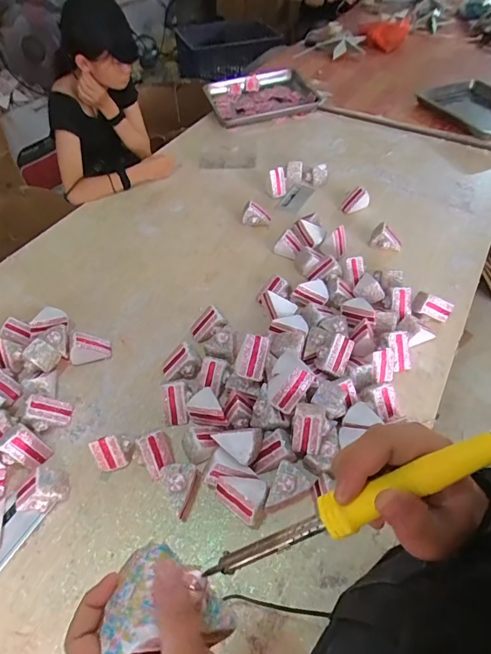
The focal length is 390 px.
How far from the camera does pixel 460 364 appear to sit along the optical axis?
1683 millimetres

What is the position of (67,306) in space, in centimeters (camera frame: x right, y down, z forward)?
(-45.9, -5.2, 101.6)

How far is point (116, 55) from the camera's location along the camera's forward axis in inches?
46.17

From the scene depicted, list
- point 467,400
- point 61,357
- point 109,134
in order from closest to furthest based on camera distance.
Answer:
1. point 61,357
2. point 109,134
3. point 467,400

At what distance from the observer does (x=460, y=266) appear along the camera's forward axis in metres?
1.118

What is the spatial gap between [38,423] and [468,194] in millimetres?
1367

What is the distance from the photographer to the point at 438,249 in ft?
3.745

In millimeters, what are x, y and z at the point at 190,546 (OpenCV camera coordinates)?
(-96, 386, 692)

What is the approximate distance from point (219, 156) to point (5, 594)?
1.343 m

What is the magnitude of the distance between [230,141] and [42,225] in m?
0.837

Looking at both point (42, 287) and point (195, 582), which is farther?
point (42, 287)

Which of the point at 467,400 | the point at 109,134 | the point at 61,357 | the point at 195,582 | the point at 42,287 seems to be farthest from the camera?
the point at 467,400

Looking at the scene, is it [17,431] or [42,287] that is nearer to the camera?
[17,431]

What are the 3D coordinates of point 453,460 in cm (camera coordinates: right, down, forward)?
(11.9, 7.6, 22.5)

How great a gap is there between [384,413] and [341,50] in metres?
1.620

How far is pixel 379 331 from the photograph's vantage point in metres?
0.951

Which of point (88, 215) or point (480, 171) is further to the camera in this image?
point (480, 171)

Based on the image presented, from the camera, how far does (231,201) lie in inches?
55.15

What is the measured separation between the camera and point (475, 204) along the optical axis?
48.71 inches

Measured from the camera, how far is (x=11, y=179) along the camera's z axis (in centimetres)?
203.1

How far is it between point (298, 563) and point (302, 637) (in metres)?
0.100

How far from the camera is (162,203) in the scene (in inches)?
49.22

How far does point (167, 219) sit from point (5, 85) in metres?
1.712
